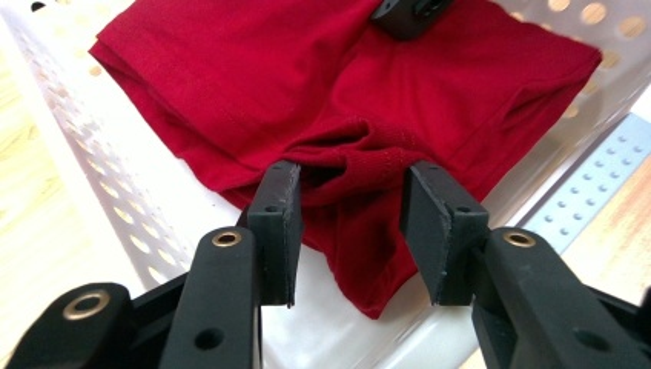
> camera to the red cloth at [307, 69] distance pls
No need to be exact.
Its depth is about 7 in.
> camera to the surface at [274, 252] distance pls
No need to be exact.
Its depth is about 3 in.
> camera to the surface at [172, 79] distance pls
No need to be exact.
Its depth is about 7 in.
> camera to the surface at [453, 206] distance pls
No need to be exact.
Its depth is about 3 in.
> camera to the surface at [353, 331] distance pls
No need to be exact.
Its depth is about 6 in.
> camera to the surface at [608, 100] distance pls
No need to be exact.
Its depth is about 6 in.
